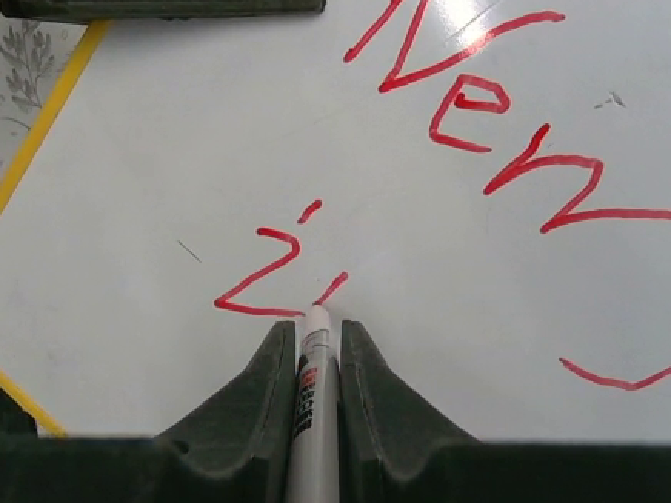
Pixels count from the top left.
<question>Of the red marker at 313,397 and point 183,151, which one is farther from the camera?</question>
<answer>Depth comparison of point 183,151 and the red marker at 313,397: the farther is point 183,151.</answer>
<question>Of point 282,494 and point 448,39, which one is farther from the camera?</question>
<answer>Depth comparison of point 448,39 and point 282,494: the farther is point 448,39.</answer>
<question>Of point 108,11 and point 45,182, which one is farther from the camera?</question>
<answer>Depth comparison of point 45,182 and point 108,11: the farther is point 45,182.</answer>
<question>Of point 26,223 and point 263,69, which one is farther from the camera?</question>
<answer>Depth comparison of point 263,69 and point 26,223: the farther is point 26,223.</answer>
